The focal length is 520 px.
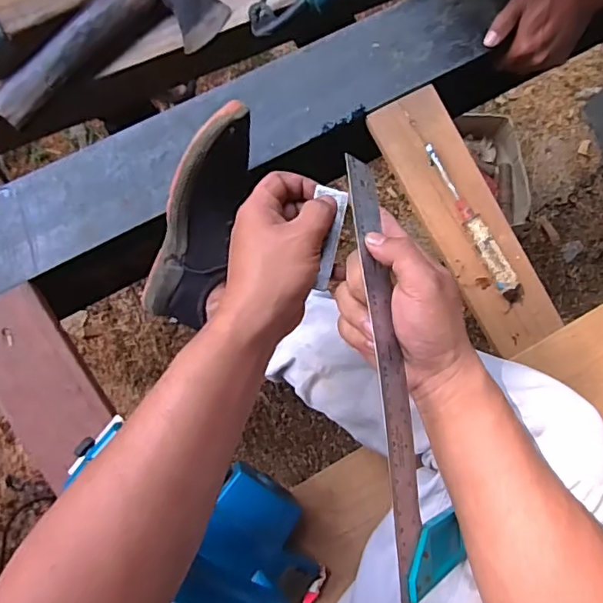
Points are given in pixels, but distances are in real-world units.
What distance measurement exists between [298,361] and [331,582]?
0.825 feet

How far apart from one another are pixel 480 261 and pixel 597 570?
37.6 centimetres

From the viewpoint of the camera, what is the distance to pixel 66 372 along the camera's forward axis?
1.977ft

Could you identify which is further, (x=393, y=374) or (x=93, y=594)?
(x=393, y=374)

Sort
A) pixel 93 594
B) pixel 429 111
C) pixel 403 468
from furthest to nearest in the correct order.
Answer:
pixel 429 111 > pixel 403 468 > pixel 93 594

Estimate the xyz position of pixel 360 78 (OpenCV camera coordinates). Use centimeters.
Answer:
(7.6, -26.5, 64.1)

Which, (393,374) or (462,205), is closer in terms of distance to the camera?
(393,374)

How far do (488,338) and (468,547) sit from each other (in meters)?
0.307

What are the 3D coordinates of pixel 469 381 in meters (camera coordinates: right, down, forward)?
(0.118, 0.056, 0.346)

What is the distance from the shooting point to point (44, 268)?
620mm

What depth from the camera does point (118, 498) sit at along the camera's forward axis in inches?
12.35

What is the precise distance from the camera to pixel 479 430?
1.119 ft

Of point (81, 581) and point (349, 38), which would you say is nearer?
point (81, 581)

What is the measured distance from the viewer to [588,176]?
1.583 m

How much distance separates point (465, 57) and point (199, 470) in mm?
561

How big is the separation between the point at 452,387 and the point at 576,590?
5.95 inches

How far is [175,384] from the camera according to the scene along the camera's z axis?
0.343 metres

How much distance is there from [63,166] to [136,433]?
40.6cm

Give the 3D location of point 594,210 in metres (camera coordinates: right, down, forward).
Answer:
(0.956, -0.298, 1.589)

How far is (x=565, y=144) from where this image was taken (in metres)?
1.564

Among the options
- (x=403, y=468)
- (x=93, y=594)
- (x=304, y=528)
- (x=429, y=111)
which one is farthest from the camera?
(x=429, y=111)

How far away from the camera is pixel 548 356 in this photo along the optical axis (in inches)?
23.29

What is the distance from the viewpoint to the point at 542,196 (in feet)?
5.148
